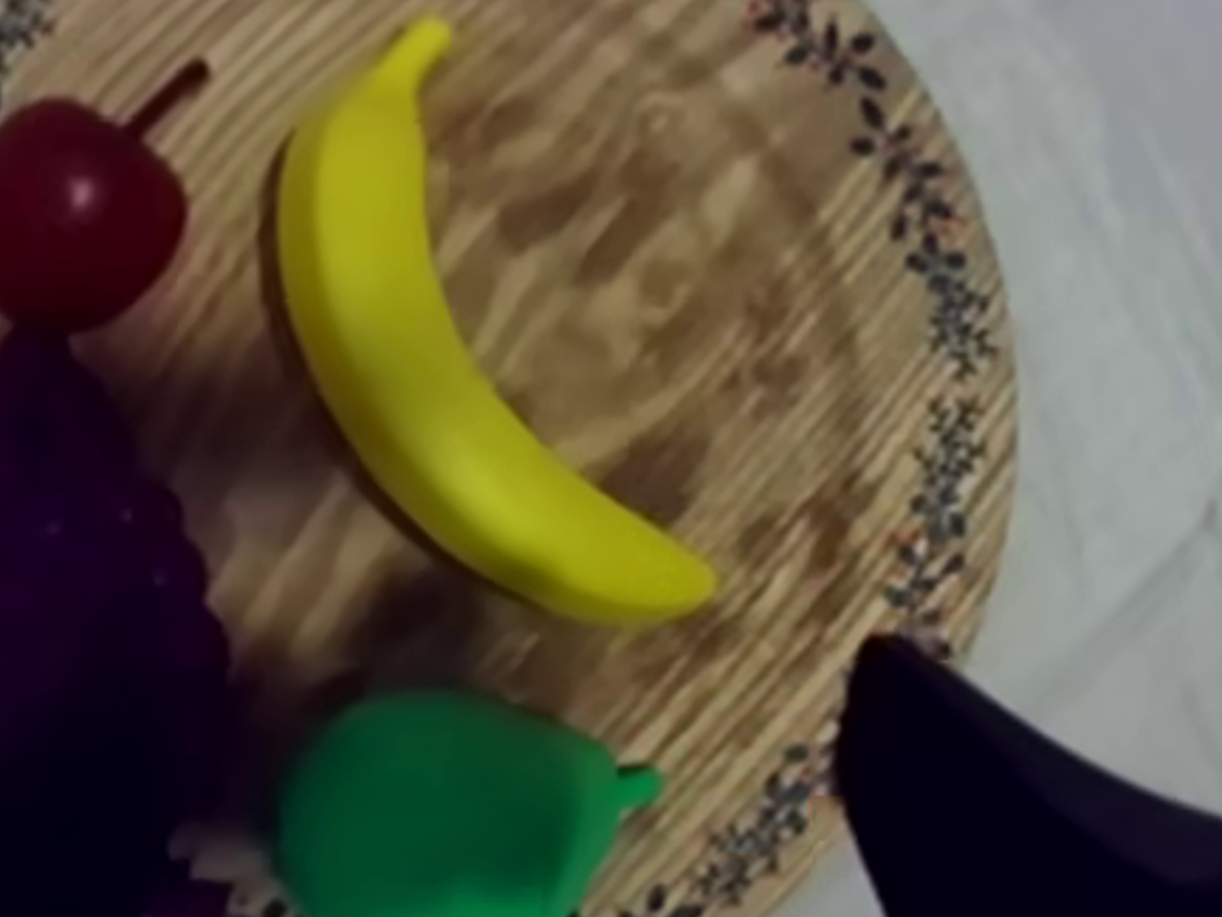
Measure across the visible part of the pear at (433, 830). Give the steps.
Real span ≈ 7.0 cm
Endpoints: (296, 765), (579, 900)
Span in the image = √((579 - 296)² + (900 - 765)²) = 314 px
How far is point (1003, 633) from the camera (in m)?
0.306
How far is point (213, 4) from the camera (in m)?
0.248
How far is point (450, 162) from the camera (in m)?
0.268
